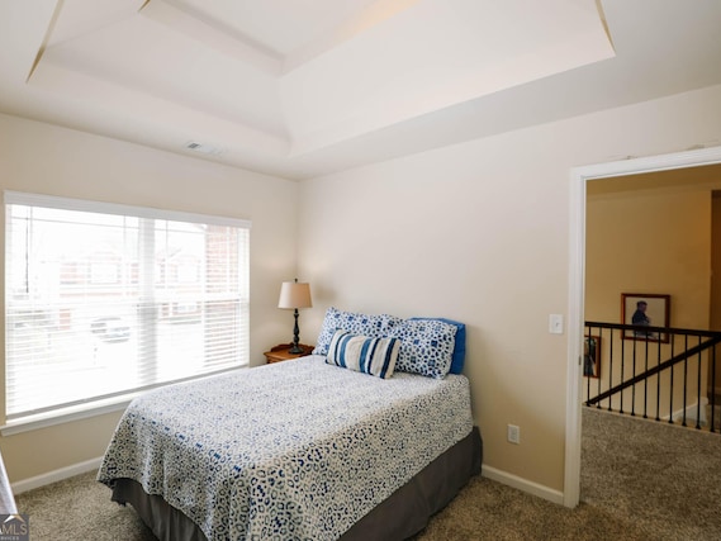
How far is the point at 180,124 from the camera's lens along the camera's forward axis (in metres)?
2.59

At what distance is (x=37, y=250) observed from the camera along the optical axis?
2.51 meters

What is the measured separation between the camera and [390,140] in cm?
284

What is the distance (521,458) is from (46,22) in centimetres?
347

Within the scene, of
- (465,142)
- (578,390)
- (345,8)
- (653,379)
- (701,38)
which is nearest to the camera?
(701,38)

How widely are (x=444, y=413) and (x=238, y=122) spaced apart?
8.33ft

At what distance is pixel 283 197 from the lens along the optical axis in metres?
4.01

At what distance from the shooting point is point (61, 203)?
256 centimetres

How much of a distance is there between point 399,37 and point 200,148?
1745mm

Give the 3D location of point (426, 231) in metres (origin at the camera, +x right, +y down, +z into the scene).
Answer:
(0.53, -0.32, 3.12)

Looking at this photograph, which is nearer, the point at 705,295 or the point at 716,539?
the point at 716,539

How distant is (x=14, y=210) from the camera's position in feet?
7.92

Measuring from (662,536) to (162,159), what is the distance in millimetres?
4114

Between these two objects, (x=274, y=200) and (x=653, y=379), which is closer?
(x=274, y=200)

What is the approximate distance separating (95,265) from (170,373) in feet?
3.42

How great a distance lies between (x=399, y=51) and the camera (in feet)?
7.22

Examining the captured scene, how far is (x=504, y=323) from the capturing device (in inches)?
107

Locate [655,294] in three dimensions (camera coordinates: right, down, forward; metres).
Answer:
(3.51, 0.29, 4.64)

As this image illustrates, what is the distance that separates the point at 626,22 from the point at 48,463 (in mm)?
4015

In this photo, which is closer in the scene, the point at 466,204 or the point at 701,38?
the point at 701,38

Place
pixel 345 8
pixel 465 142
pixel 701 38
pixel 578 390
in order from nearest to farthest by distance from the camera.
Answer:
pixel 701 38, pixel 345 8, pixel 578 390, pixel 465 142

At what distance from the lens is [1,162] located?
2.36m

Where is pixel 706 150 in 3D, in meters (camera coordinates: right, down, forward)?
(1.77, -0.62, 2.01)
